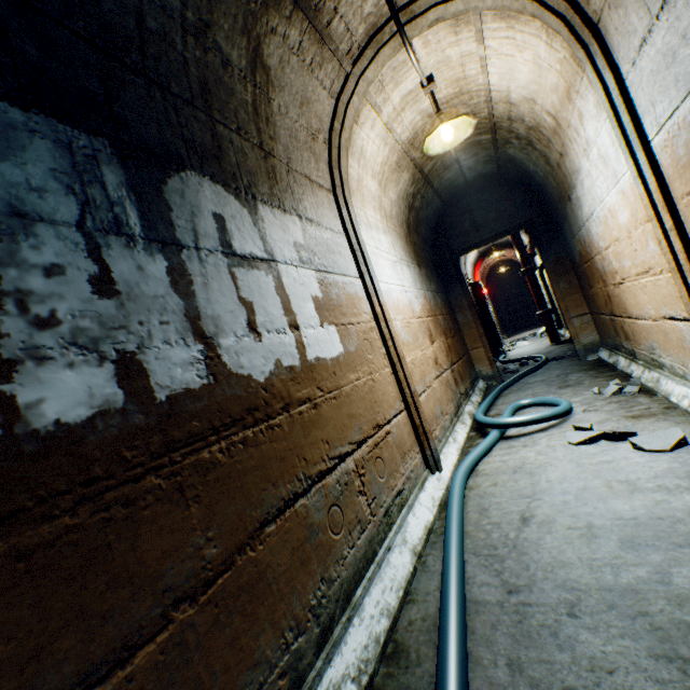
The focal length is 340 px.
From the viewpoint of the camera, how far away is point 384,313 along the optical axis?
253 centimetres

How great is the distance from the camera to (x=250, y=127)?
1.77m

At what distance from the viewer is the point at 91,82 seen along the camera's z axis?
107cm

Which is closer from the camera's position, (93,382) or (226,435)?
(93,382)

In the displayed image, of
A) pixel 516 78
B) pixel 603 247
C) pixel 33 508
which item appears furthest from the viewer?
pixel 603 247

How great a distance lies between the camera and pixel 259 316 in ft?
4.61

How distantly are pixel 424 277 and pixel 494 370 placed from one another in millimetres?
2089

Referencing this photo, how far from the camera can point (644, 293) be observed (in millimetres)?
2553

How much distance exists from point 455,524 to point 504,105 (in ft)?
12.0

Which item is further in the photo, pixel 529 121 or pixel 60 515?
pixel 529 121

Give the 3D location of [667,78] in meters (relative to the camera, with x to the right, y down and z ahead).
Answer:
(1.33, -1.10, 1.42)

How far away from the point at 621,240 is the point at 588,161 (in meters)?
0.68

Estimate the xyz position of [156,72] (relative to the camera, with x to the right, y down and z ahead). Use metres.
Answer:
(-0.71, -1.03, 1.31)

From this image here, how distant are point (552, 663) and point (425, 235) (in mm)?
4936

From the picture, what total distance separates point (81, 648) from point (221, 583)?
323 mm

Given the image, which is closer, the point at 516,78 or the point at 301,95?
the point at 301,95

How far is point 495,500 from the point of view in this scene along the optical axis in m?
2.03

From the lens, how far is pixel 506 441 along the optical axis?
290 cm

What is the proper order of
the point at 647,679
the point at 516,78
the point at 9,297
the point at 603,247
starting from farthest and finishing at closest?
1. the point at 603,247
2. the point at 516,78
3. the point at 647,679
4. the point at 9,297

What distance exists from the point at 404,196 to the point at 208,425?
3857 millimetres

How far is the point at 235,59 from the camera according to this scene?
169 cm

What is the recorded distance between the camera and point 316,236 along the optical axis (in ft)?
6.90

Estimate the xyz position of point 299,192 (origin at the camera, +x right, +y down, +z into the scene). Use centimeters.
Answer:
(-28, -92, 208)
